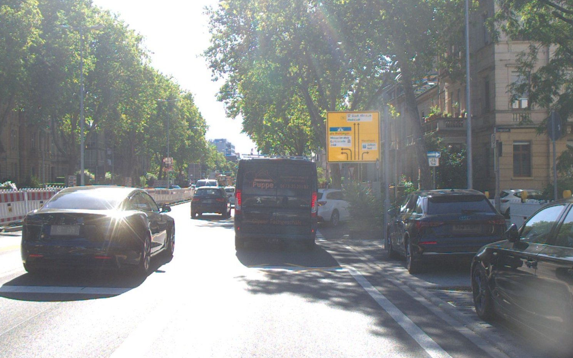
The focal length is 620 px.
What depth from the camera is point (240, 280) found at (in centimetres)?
1007

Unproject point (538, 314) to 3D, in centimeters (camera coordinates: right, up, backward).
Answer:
(229, -118, -565)

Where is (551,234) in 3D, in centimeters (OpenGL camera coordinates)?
(244, -49, -574)

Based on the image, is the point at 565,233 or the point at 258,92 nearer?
the point at 565,233

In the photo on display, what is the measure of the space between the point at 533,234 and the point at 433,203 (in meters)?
4.83

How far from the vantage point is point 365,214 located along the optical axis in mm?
20499

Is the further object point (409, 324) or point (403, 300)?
point (403, 300)

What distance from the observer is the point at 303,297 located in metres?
8.63

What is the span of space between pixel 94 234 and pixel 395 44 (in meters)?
13.6

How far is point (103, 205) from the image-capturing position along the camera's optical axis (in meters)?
9.60

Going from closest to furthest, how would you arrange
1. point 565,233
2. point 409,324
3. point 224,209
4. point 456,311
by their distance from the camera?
point 565,233, point 409,324, point 456,311, point 224,209

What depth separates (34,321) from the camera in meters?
6.85

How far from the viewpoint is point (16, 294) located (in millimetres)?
8457

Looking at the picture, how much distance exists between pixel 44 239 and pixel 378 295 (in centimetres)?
491

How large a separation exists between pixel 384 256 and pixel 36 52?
38.1 m

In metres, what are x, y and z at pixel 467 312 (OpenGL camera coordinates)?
(2.15, -1.52, -7.42)

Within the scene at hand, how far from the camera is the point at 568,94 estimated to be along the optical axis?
70.5ft

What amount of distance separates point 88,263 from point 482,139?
110 ft

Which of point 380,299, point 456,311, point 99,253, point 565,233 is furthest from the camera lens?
point 99,253

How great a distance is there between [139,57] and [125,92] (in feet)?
27.9

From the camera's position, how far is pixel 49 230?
9142mm

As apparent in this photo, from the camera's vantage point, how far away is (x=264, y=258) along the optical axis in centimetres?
1321

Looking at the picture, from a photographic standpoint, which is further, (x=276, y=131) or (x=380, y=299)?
(x=276, y=131)
